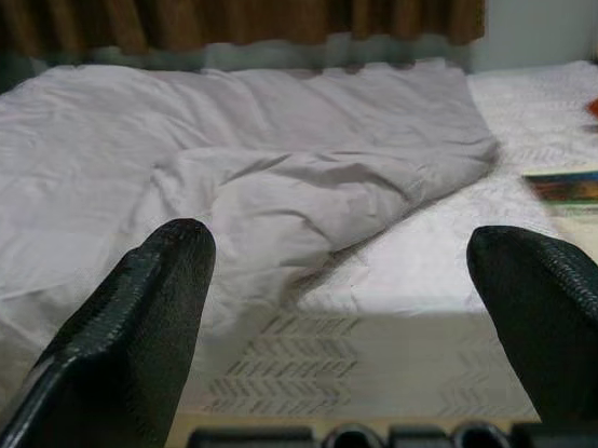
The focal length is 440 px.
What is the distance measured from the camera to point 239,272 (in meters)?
0.519

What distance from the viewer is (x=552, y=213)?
636mm

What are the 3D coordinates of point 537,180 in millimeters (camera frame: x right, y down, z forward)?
(394, -71, 712)

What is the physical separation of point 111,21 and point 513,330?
1.402 meters

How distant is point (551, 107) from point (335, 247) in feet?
2.419

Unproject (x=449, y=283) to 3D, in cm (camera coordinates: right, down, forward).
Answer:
(18.8, 7.4, 54.4)

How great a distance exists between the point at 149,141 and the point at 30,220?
0.304 m

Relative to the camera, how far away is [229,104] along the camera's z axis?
3.559ft

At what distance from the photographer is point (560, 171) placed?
0.734 meters

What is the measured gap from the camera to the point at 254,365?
579 mm

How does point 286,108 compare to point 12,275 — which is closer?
point 12,275

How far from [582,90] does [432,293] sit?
850mm

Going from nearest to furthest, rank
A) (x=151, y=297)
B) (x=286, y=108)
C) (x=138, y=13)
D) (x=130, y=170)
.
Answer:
(x=151, y=297)
(x=130, y=170)
(x=286, y=108)
(x=138, y=13)

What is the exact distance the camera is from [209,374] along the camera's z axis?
52.8 centimetres

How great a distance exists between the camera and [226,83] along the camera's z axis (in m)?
1.217

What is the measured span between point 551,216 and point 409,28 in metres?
0.728

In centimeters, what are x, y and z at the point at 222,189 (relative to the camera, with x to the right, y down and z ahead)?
(-11.4, -5.2, 66.4)

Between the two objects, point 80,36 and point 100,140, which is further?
point 80,36

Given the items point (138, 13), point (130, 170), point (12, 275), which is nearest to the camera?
point (12, 275)

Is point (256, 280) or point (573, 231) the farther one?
point (573, 231)

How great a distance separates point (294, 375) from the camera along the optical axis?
58.9cm

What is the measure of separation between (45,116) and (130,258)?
118.6cm

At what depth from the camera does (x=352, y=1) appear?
1.128m
